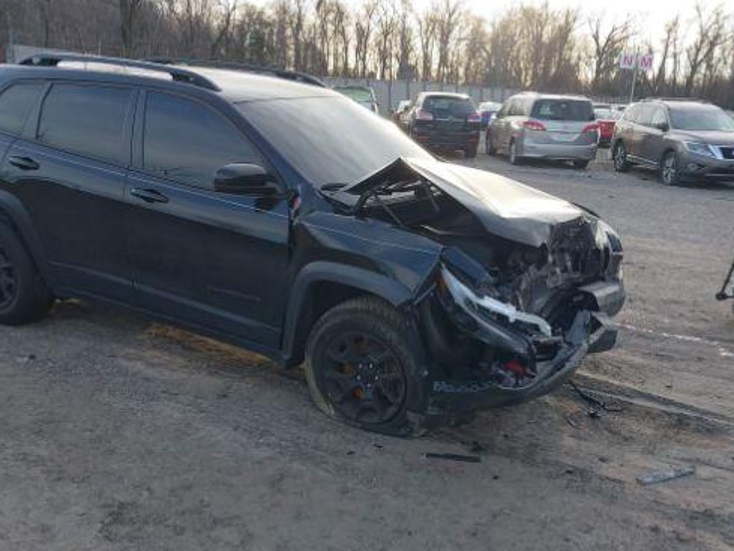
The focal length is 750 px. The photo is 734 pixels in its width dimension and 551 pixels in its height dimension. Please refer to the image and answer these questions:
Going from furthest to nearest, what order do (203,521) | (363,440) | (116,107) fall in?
(116,107) → (363,440) → (203,521)

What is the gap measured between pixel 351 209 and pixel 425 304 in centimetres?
69

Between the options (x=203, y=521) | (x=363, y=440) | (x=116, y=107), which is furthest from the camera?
(x=116, y=107)

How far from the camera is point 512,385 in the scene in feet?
12.3

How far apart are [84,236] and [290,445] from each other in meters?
2.07

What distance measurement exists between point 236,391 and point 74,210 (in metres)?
1.62

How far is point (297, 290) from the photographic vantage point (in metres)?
4.13

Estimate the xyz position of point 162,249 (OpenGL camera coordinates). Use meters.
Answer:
(-1.25, 0.16, -4.60)

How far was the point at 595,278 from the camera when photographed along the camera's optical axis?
187 inches

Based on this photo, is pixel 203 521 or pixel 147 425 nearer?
pixel 203 521

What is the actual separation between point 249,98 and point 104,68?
49.4 inches

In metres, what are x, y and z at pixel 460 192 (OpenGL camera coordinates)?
(0.52, 0.46, -4.20)

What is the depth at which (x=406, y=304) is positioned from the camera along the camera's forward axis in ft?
12.3

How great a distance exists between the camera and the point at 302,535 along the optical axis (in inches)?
127

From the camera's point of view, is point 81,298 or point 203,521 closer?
point 203,521

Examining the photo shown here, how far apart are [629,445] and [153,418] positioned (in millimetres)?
2662

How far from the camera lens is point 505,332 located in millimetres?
3710

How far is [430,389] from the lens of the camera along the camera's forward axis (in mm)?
3860

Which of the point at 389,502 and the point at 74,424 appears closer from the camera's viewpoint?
the point at 389,502

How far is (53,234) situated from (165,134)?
1.14 m

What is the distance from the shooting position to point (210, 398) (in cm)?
448

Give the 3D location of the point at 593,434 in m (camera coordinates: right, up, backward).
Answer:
(1.29, -0.90, -4.25)

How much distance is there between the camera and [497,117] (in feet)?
65.0
